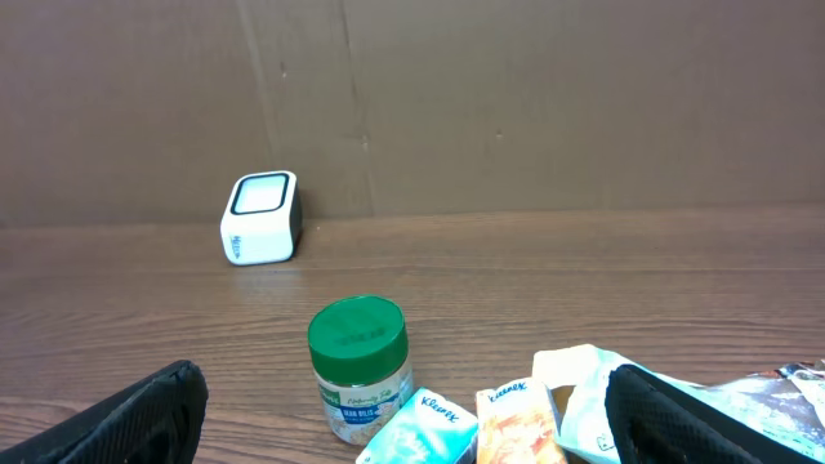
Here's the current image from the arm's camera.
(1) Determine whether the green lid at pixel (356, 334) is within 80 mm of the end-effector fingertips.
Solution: no
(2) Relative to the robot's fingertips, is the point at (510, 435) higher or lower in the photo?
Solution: In the photo, the point at (510, 435) appears lower than the robot's fingertips.
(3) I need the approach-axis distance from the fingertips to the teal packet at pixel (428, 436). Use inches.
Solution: I'd say 4.3 in.
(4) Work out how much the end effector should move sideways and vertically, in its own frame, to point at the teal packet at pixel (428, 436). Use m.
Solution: Move 0.012 m to the right and 0.152 m down.
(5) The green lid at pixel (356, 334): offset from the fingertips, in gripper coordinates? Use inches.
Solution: In the end effector's own frame, reaching the green lid at pixel (356, 334) takes a move of 1.4 in to the left, 4.0 in down and 5.7 in forward.
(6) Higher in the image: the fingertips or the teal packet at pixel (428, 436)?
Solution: The fingertips are higher in the image.
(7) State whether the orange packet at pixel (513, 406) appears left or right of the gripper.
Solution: The answer is right.
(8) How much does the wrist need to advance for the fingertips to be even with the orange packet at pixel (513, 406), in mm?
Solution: Approx. 127 mm.
